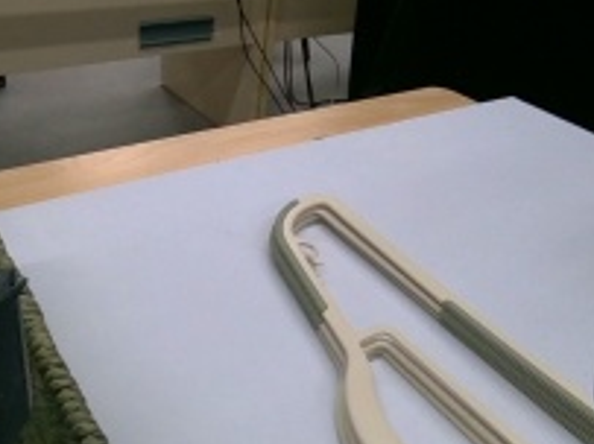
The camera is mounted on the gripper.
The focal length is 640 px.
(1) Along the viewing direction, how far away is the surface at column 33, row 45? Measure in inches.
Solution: 55.9 inches from the camera.
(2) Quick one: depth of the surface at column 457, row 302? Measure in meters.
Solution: It's roughly 0.397 meters from the lens.
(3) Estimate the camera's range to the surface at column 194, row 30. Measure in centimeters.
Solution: Approximately 164.5 centimeters.
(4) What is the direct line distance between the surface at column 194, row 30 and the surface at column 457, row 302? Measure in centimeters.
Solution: ~140.8 centimeters
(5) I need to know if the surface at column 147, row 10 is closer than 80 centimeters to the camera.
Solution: No
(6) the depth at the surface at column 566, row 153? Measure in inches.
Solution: Around 25.1 inches.
